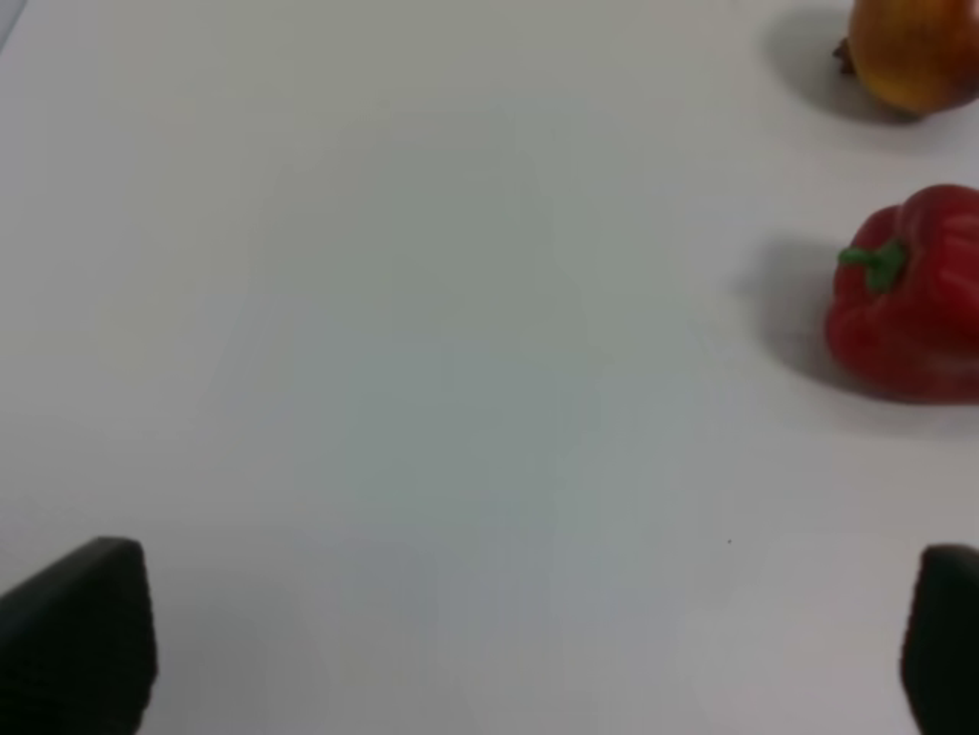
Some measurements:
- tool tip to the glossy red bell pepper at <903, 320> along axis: 18.8 centimeters
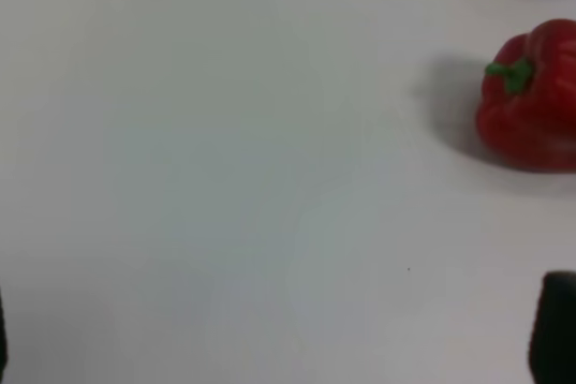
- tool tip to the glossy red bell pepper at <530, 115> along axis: 18.9 centimeters
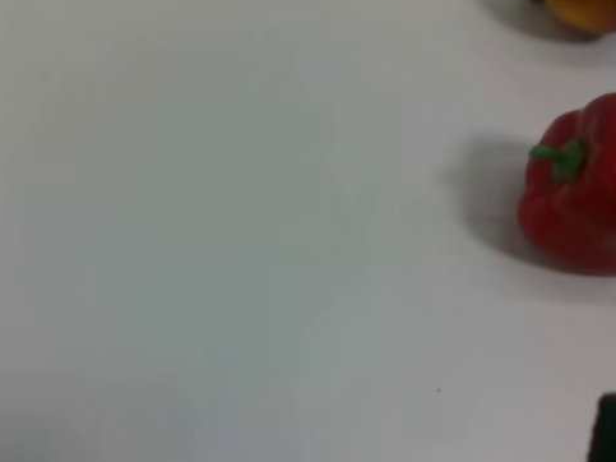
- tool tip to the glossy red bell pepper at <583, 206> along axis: 18.8 centimeters
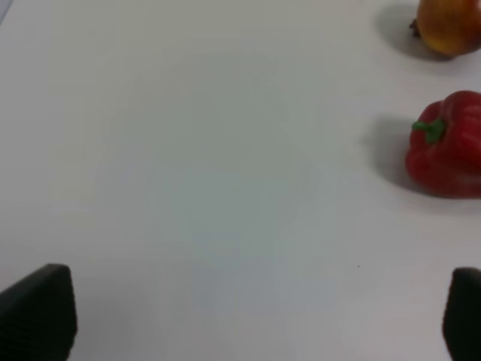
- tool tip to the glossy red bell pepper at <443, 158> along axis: 18.9 centimeters
